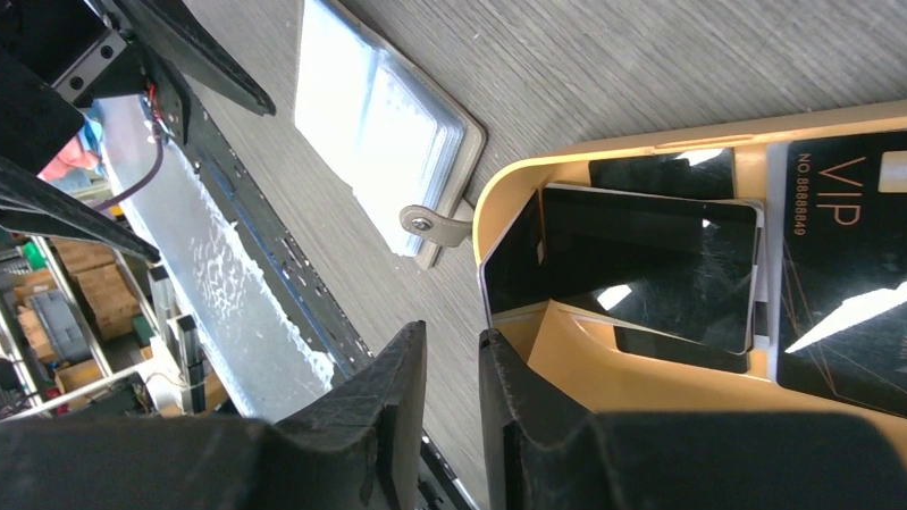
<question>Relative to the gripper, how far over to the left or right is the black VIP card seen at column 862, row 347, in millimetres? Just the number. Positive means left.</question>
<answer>-126</answer>
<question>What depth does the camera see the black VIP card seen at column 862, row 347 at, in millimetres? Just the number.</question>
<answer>148</answer>
